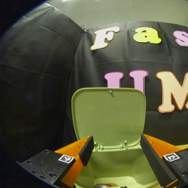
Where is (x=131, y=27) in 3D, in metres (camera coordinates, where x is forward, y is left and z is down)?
(0.584, -0.285, -0.711)

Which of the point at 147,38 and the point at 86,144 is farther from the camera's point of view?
the point at 147,38

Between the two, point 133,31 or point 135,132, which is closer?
point 135,132

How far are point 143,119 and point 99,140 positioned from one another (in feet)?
0.459

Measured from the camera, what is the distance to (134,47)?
0.561 meters

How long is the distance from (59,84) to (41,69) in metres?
0.203

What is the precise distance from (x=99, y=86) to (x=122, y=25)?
0.717 m

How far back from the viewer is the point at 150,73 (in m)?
0.493

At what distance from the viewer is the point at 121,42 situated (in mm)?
615

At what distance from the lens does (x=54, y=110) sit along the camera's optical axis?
62.8 centimetres

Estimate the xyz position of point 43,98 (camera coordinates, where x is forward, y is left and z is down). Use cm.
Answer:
(53.3, 33.1, 3.1)

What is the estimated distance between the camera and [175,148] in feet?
0.186

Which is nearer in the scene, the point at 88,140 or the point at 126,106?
the point at 88,140

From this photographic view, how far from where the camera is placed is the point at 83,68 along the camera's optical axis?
749 mm

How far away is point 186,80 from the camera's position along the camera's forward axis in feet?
1.174

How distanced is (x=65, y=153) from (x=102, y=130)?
0.150 metres

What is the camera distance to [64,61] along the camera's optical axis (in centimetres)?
67.4
